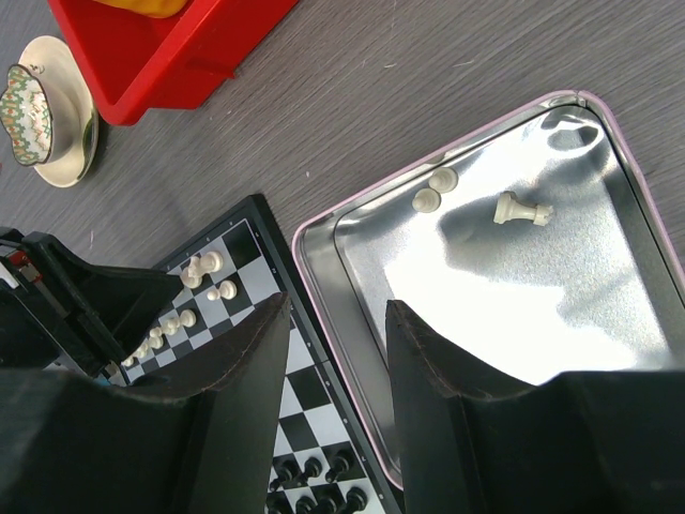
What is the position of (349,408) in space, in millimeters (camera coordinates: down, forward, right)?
(115, 317, 4)

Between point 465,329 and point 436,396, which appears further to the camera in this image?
point 465,329

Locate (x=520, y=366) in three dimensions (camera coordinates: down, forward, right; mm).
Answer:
(69, 260, 110)

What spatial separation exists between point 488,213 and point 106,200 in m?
0.396

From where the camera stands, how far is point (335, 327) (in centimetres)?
27.4

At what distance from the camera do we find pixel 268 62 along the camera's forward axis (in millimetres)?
315

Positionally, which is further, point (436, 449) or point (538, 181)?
point (538, 181)

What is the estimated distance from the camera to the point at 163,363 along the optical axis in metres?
0.421

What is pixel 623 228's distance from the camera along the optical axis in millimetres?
220

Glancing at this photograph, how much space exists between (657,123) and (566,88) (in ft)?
0.155

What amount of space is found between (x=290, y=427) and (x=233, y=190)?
8.10 inches

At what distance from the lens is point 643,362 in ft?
0.742

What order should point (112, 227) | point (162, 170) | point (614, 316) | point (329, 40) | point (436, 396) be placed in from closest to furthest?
1. point (436, 396)
2. point (614, 316)
3. point (329, 40)
4. point (162, 170)
5. point (112, 227)

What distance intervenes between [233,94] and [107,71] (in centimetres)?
9.1

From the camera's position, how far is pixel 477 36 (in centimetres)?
24.2

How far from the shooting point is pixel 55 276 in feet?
0.793

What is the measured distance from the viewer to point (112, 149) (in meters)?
0.425
